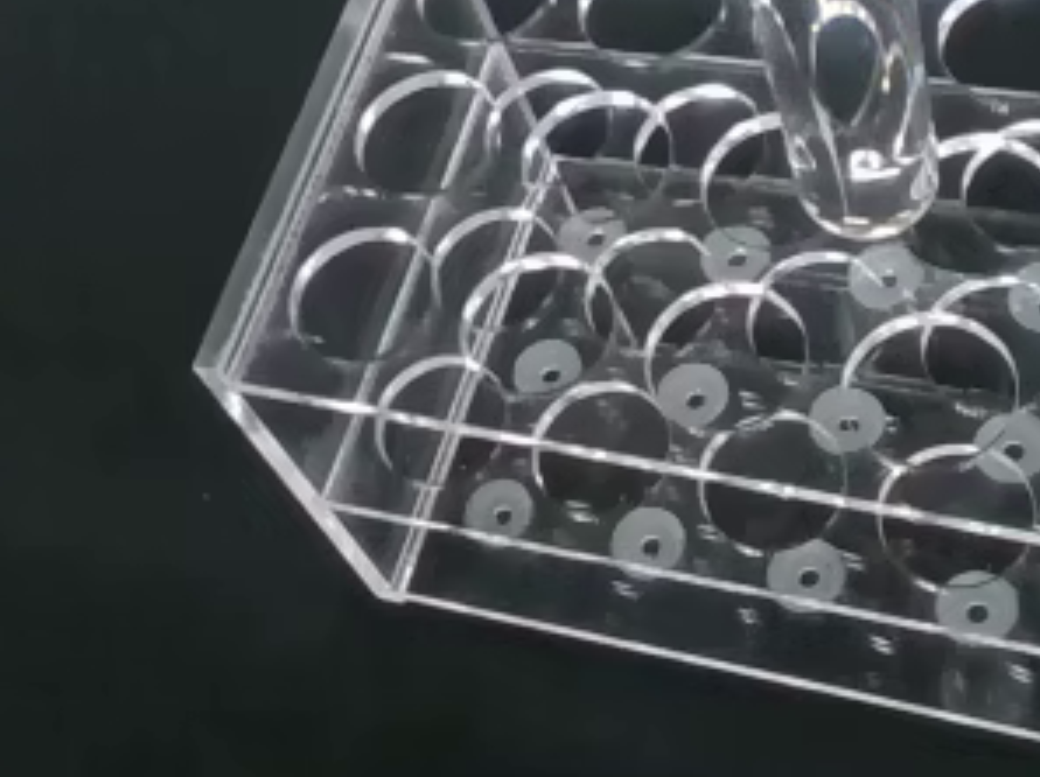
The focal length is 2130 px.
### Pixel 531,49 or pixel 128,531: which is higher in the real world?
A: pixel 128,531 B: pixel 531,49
B

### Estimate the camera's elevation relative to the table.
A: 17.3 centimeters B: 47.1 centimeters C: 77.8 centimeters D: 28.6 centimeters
D

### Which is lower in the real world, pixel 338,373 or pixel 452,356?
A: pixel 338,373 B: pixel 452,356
B

